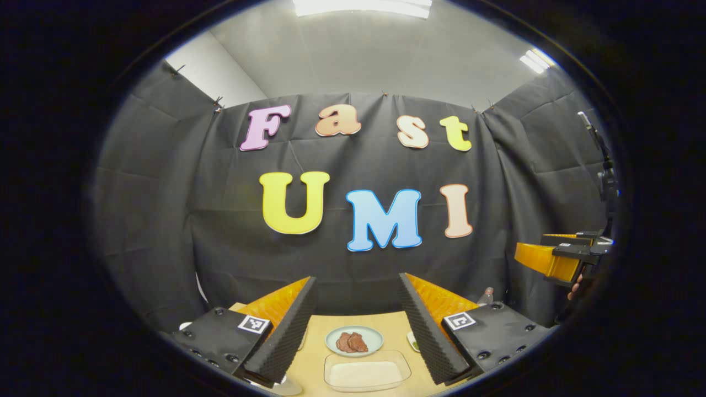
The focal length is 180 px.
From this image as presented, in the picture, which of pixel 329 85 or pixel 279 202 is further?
pixel 329 85

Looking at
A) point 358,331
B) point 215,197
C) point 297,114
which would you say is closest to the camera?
point 358,331

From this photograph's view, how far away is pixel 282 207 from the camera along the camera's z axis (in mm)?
822

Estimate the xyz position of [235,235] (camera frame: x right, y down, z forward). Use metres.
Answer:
(-0.622, 0.209, 0.763)

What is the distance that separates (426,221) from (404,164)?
360 mm

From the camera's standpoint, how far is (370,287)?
79.0 centimetres

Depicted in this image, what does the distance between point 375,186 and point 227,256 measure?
91.2cm

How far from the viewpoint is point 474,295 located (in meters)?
0.735

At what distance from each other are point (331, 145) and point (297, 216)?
0.457 metres

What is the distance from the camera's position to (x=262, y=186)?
2.734 feet

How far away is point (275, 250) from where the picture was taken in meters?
0.782

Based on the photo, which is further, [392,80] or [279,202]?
[392,80]

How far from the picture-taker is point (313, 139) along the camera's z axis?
2.962ft

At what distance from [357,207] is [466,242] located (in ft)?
2.176

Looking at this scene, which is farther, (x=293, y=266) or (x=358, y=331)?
(x=293, y=266)

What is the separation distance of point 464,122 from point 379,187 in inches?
32.18

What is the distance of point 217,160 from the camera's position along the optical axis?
2.686 feet

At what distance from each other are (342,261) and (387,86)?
2537 mm

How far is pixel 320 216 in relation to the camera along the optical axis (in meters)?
0.828

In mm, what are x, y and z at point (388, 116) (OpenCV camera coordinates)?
(211, -566, 924)

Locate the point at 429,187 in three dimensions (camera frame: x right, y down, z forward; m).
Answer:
(0.409, -0.076, 0.873)

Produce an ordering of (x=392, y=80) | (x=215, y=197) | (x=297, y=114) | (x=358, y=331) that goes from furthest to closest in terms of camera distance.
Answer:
(x=392, y=80) → (x=297, y=114) → (x=215, y=197) → (x=358, y=331)

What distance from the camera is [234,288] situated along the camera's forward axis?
0.704 meters
